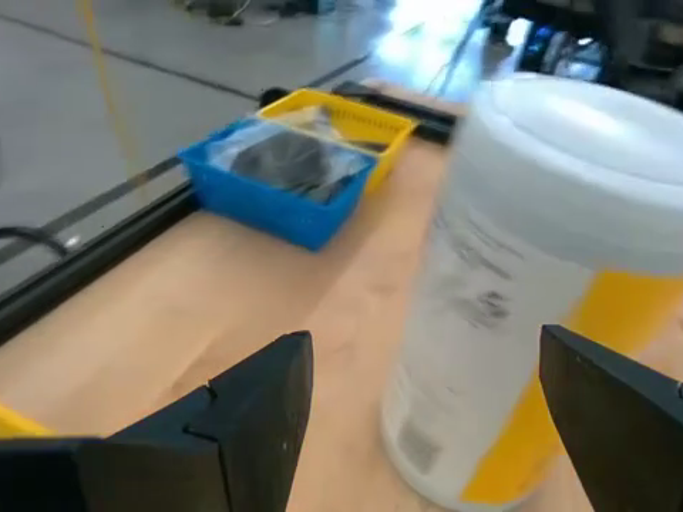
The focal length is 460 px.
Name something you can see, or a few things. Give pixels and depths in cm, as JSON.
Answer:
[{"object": "white lid", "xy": [599, 168], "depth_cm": 12.9}]

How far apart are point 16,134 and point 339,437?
8.469 feet

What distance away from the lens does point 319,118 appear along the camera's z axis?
48.1cm

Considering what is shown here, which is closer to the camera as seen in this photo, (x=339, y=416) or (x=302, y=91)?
(x=339, y=416)

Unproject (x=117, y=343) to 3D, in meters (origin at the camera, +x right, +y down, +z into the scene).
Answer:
(-0.155, 0.061, 0.333)

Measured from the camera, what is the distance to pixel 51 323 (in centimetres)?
34.3

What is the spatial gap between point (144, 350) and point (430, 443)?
0.684 feet

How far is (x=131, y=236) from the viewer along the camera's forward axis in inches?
15.90

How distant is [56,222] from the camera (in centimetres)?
178.1

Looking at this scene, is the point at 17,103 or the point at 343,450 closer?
the point at 343,450

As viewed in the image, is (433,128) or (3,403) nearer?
(3,403)

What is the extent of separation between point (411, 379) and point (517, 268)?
0.335 feet

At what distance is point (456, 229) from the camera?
172 millimetres

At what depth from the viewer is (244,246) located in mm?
428

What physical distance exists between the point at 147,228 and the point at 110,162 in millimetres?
1974

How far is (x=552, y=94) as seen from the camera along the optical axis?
0.17 m

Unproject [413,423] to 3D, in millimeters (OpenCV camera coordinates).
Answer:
(38, 89, 241)

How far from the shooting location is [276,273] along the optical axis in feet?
1.32
